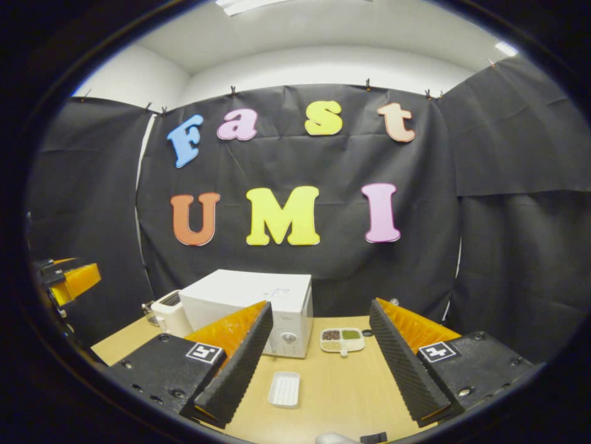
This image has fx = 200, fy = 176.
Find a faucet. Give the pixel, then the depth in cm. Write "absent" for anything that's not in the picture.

absent

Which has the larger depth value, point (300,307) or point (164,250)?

point (164,250)

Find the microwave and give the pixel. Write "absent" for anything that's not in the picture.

(252,298)

